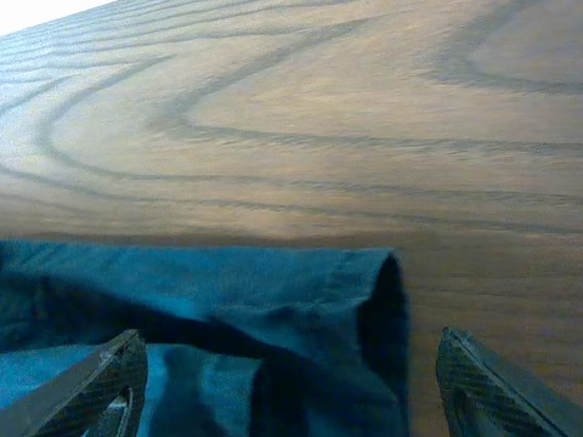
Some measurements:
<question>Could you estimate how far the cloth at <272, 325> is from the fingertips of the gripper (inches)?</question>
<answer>About 1.3 inches</answer>
